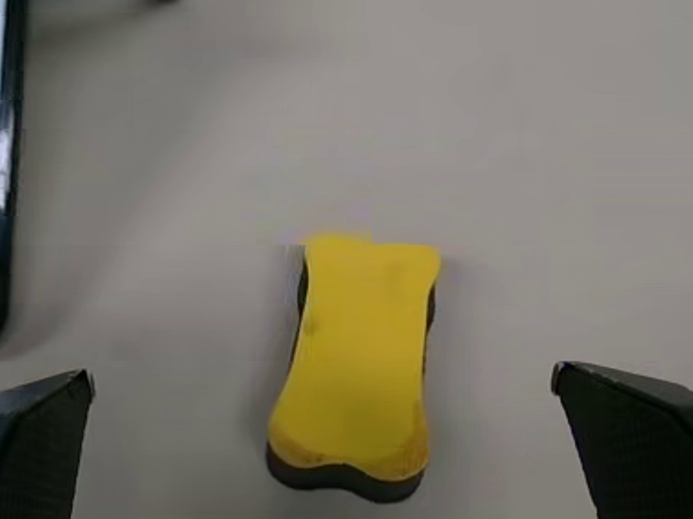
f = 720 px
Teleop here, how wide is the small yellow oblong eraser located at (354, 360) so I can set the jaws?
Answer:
3.4cm
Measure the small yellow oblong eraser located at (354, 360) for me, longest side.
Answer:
6.7cm
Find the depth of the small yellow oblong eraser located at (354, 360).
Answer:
18.2cm
